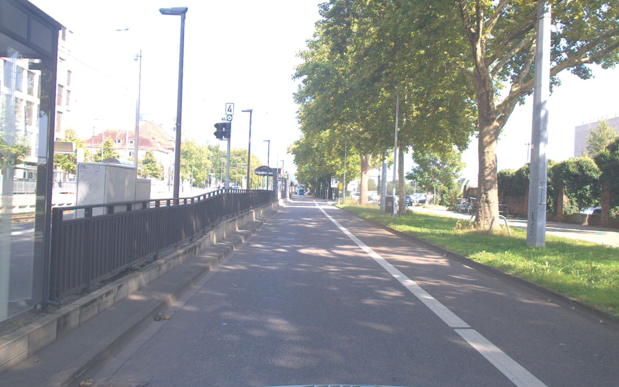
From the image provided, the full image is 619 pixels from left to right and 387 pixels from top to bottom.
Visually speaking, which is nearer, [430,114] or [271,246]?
[271,246]

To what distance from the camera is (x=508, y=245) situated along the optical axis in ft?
47.0

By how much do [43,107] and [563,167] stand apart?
1258 inches

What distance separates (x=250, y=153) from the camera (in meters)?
25.5

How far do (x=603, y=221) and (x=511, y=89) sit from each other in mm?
11087

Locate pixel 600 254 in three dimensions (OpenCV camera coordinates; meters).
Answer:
(6.89, 1.37, 12.38)

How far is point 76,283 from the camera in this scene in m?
5.48

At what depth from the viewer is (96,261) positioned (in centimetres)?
599

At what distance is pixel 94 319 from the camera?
5.53 m

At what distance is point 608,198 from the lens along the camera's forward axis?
2689 centimetres

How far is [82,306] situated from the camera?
210 inches

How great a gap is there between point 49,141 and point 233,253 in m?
8.42

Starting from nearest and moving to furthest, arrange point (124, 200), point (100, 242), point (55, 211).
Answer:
point (55, 211), point (100, 242), point (124, 200)

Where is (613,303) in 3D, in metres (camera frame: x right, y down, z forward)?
(3.95, 1.36, 6.79)

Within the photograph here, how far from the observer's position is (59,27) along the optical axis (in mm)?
4807

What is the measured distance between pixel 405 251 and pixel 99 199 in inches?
357

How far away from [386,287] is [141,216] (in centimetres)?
394

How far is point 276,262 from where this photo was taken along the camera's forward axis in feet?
37.3

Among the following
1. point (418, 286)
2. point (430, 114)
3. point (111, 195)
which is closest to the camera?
point (111, 195)

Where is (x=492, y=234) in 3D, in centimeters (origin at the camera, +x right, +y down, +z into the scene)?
(637, 135, 1822)

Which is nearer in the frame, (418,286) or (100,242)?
(100,242)

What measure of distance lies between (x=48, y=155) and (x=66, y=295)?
1.36 meters

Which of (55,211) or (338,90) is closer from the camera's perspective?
(55,211)
